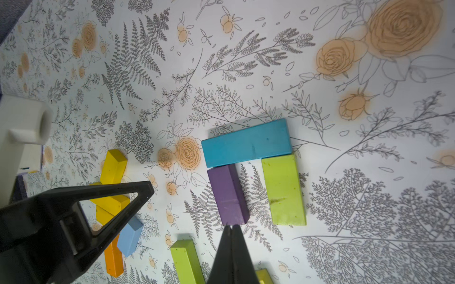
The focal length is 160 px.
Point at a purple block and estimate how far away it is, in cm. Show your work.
Location: (228, 192)
Edge pixels: (215, 199), (242, 191)
Size in the image = sqrt((242 - 215)^2 + (199 - 191)^2) = 28 px
True size: about 3.1 cm
Distance from the camera = focal length * true size / size in the image = 160 * 3.1 / 28 = 17.7 cm
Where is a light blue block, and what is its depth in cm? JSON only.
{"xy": [261, 141], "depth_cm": 14.7}
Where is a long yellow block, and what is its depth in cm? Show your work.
Location: (116, 161)
Edge pixels: (104, 165), (124, 170)
Size in the image = sqrt((124 - 104)^2 + (170 - 165)^2) = 21 px
True size: about 3.4 cm
Distance from the camera = focal length * true size / size in the image = 160 * 3.4 / 21 = 25.9 cm
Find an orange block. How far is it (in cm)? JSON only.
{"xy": [112, 253], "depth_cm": 28.0}
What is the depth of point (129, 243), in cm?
25.4
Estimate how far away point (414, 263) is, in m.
0.12
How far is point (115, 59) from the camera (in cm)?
23.7
